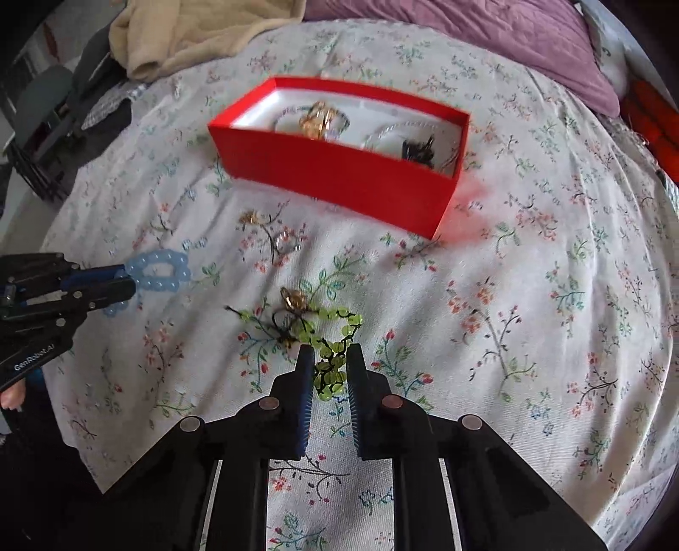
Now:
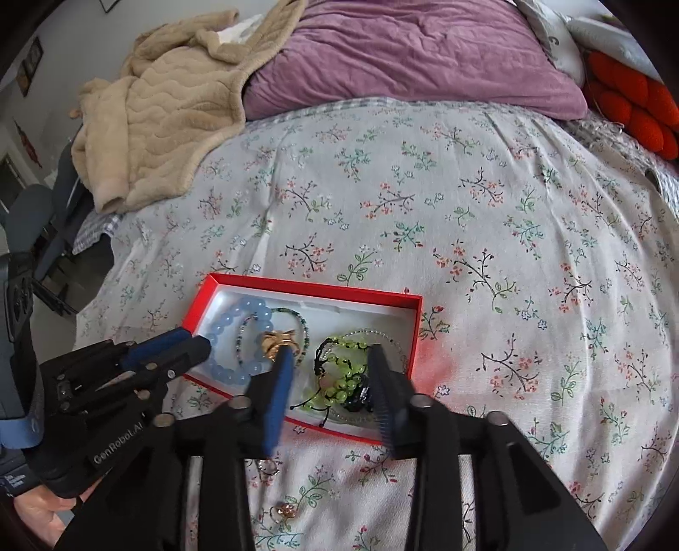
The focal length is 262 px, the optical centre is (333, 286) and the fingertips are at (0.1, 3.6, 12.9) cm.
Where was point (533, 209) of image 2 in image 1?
[553, 135]
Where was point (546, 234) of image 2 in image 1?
[562, 152]
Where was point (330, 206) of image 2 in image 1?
[383, 76]
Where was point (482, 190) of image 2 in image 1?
[513, 106]
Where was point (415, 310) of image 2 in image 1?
[463, 122]
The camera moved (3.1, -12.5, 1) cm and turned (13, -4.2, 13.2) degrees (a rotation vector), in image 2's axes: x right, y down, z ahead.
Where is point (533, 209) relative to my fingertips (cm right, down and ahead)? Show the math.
Same point in image 1: (553, 135)
Lens distortion: too large to triangulate
Depth ≈ 21.4 cm
Right of the camera ≈ 21.9 cm
Down from the camera ≈ -8.5 cm
From the fingertips = (right, down, depth) - fingertips = (21.9, -8.5, 21.4) - (0.1, 3.6, 12.9) = (21.8, -12.1, 8.5) cm
Would the fingertips close on that exact spot? no
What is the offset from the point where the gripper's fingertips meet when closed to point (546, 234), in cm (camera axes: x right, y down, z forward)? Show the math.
Same point in image 1: (562, 152)
Lens distortion: too large to triangulate
Depth ≈ 20.2 cm
Right of the camera ≈ 22.4 cm
Down from the camera ≈ -5.5 cm
From the fingertips = (right, down, depth) - fingertips = (22.4, -5.5, 20.2) - (0.1, 3.6, 12.9) = (22.3, -9.1, 7.3) cm
Would the fingertips close on that exact spot? no
